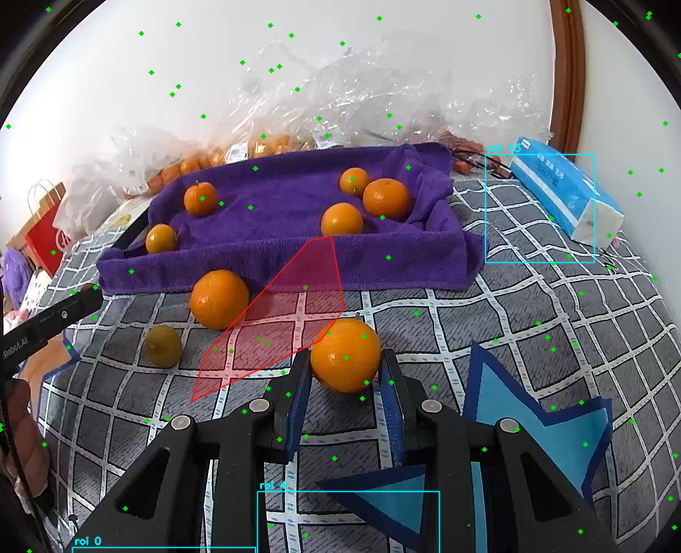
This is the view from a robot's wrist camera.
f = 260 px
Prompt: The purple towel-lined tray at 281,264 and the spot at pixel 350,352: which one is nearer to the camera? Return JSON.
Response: {"result": "spot at pixel 350,352"}

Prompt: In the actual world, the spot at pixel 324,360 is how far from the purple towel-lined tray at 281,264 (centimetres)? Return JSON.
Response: {"result_cm": 8.2}

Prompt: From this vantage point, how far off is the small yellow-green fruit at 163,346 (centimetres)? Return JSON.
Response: {"result_cm": 13.5}

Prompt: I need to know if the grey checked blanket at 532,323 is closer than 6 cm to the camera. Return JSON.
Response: {"result": false}

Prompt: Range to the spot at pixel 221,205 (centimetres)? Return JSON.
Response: {"result_cm": 28.1}

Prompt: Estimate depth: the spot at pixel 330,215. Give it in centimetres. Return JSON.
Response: {"result_cm": 19.2}

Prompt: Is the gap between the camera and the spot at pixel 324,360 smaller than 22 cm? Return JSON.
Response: {"result": true}

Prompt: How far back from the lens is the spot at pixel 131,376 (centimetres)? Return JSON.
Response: {"result_cm": 12.9}

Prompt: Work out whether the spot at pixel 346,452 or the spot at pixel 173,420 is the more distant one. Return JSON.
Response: {"result": "spot at pixel 346,452"}

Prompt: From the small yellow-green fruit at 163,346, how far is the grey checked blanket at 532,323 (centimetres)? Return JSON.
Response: {"result_cm": 23.3}

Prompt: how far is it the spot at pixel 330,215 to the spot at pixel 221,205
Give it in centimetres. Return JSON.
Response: {"result_cm": 17.2}

